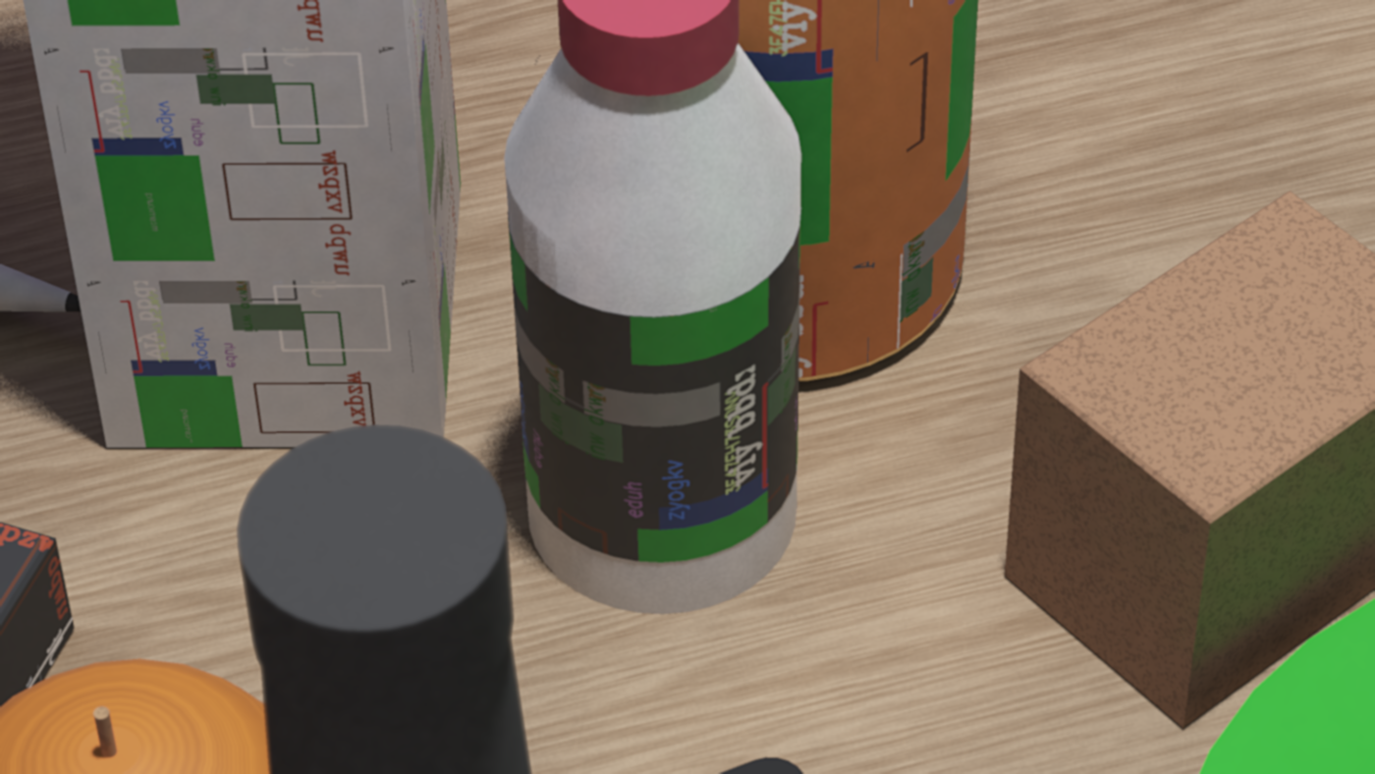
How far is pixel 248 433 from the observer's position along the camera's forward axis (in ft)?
2.44

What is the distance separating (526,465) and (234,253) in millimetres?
66

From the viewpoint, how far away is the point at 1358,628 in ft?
2.28

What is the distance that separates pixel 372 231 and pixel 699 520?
0.259 feet

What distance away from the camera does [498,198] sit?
794mm

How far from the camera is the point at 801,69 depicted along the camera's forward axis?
692mm

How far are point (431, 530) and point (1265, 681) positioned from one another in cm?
29.0

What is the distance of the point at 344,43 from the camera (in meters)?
0.67

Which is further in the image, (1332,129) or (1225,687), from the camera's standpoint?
(1332,129)

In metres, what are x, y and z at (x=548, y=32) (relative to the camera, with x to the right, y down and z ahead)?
(-0.030, -0.075, 0.828)

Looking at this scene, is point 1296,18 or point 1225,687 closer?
point 1225,687

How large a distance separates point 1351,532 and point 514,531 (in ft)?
0.51

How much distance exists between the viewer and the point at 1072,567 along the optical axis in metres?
0.70

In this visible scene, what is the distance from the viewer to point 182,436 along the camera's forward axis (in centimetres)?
74.6

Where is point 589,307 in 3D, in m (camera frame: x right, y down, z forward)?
(-0.017, -0.013, 0.663)

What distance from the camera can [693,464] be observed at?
2.264 feet

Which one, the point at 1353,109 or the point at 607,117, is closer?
the point at 607,117
